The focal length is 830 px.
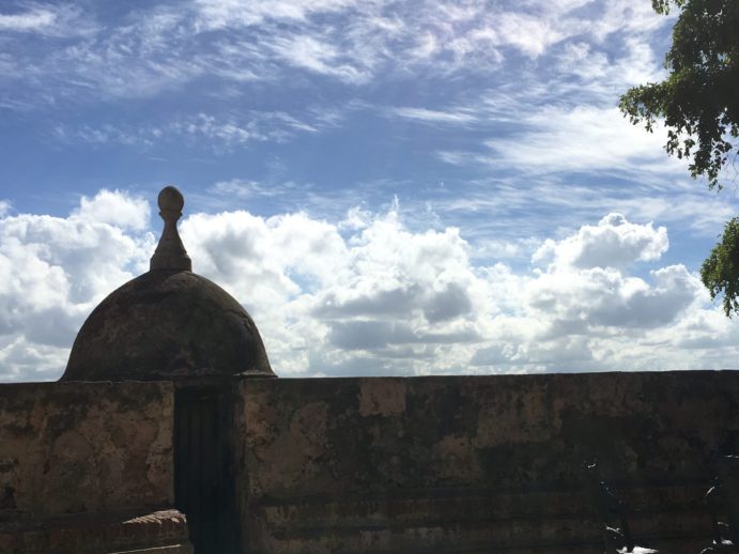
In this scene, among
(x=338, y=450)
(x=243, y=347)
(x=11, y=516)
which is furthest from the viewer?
(x=243, y=347)

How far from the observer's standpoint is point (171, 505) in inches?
286

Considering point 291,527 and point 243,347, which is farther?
point 243,347

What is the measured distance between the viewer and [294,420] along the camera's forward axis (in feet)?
25.4

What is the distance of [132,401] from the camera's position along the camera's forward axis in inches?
285

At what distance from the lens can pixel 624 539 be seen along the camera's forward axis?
20.4 feet

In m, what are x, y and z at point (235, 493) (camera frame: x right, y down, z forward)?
(-1.33, 2.16, 8.24)

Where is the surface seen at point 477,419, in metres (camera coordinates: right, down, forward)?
(1.08, 1.43, 8.20)

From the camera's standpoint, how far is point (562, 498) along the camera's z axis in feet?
26.0

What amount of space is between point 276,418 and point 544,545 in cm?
278

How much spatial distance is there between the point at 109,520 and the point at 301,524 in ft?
5.38

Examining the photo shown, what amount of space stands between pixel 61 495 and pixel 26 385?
94cm

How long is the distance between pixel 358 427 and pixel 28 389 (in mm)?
2903

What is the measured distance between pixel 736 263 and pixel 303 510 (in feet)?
21.2

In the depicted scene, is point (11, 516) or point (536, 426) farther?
point (536, 426)

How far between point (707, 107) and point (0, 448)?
23.8 ft

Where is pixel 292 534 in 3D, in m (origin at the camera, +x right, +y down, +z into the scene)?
(-0.67, 2.25, 7.20)

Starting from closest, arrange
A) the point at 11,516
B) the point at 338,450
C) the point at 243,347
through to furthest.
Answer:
the point at 11,516 < the point at 338,450 < the point at 243,347

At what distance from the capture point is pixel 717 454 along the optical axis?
6.63m

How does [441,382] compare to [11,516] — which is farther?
[441,382]

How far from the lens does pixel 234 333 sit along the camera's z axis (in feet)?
30.5

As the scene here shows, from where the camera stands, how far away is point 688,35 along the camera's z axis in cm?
939

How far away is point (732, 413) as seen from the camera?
884 centimetres
